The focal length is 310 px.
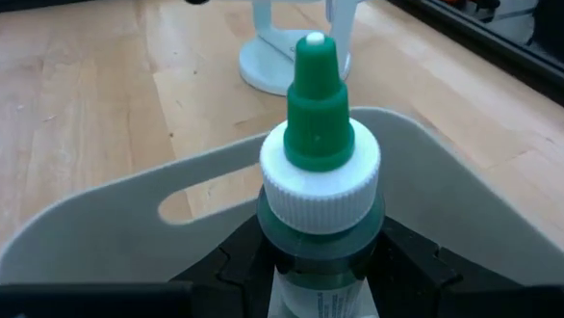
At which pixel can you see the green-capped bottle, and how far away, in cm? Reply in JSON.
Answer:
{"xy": [317, 188], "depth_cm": 6.8}

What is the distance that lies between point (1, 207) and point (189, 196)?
0.12m

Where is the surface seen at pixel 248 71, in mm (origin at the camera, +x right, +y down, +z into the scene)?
(-29, -77, 280)

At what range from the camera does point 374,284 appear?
0.294 ft

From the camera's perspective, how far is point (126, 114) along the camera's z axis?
0.834 ft

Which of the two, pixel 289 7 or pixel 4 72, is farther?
pixel 289 7

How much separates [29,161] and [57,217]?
165 mm

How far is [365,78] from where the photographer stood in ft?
0.94

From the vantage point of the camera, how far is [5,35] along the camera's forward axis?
0.35 m

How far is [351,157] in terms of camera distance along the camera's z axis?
73 millimetres

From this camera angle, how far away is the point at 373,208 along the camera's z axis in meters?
0.08

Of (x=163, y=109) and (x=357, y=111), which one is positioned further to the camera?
(x=163, y=109)

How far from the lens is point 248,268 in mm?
65

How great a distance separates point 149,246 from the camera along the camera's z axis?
120 mm

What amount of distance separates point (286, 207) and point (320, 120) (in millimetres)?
22

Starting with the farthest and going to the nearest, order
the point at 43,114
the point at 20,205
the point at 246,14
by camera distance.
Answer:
the point at 246,14
the point at 43,114
the point at 20,205

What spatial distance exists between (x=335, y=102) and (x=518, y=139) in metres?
0.23

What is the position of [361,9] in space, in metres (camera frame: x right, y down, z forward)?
(0.100, -0.188, 0.392)
